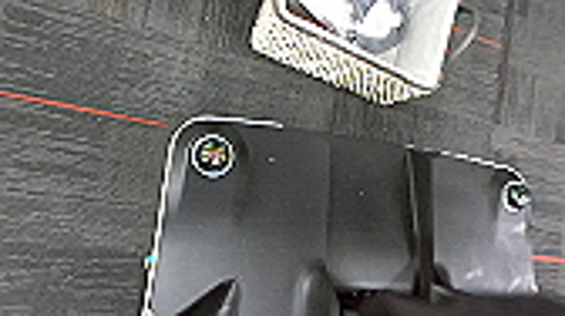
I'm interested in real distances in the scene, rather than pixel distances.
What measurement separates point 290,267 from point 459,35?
0.857 m

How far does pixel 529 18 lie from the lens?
961 millimetres

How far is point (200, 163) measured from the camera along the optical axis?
0.387 m

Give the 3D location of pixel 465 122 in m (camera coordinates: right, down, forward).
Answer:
(0.551, -0.129, 0.884)

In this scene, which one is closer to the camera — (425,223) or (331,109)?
(425,223)

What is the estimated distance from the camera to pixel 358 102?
77.7cm

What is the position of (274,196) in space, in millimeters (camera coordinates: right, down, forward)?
(-6, 42, 421)

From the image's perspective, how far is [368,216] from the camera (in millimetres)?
493

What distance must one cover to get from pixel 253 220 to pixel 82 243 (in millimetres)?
402

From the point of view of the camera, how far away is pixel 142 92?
0.623 metres

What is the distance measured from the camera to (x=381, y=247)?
490mm

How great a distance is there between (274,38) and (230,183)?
356 mm

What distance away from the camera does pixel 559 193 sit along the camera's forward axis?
1.001 meters

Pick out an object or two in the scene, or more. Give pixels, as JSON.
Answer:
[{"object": "basket", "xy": [361, 42]}]

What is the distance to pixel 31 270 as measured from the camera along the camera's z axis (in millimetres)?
561

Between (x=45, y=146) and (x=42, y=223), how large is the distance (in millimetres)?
147

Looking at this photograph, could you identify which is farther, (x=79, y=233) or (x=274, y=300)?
(x=79, y=233)
